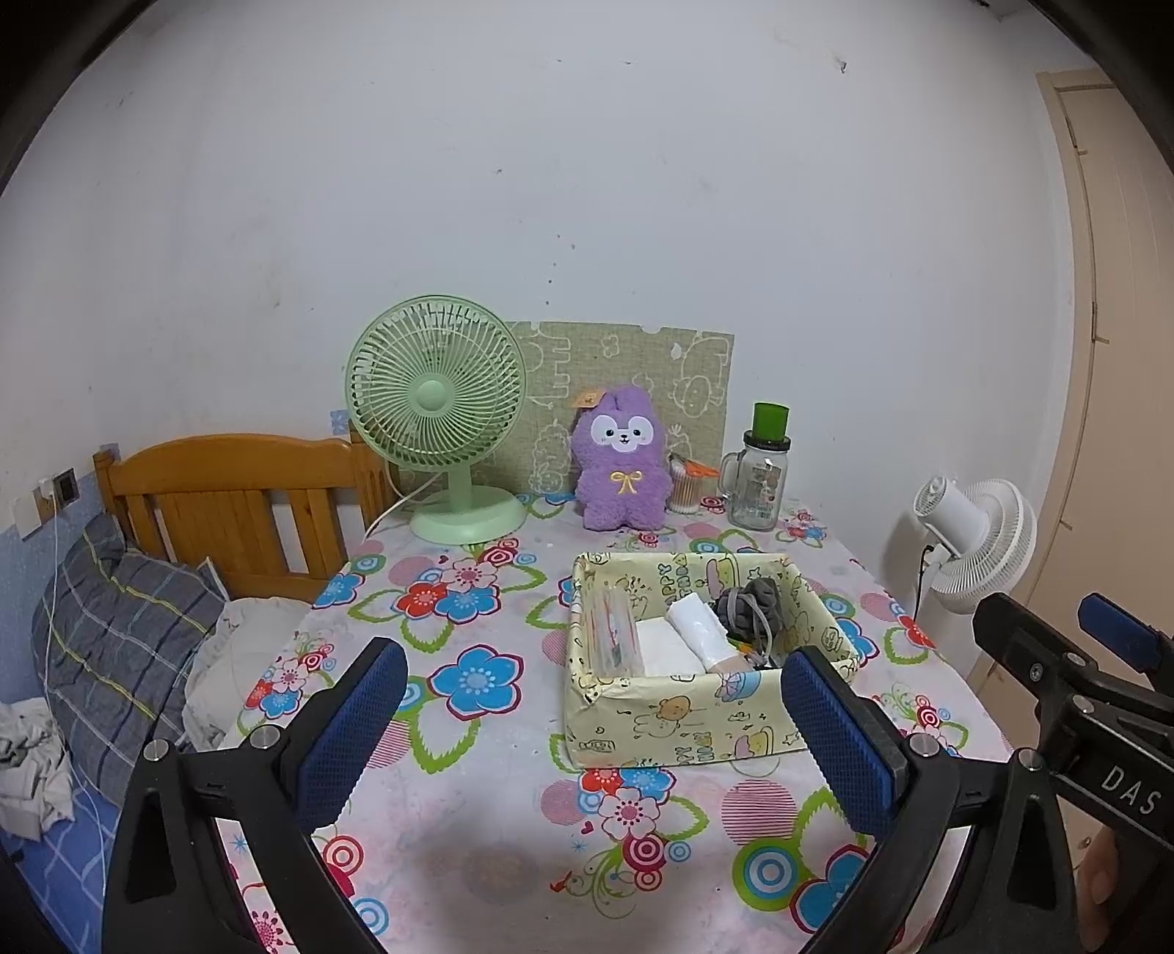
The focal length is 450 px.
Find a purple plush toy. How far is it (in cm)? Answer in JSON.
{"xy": [621, 461], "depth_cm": 62.6}
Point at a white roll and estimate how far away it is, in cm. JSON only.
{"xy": [696, 621], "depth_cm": 32.1}
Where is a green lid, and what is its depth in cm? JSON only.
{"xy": [770, 422], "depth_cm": 59.5}
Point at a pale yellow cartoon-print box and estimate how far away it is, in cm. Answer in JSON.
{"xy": [704, 723], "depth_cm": 26.1}
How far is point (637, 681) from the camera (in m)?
0.25
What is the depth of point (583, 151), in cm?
53.7
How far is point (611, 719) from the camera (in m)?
0.25
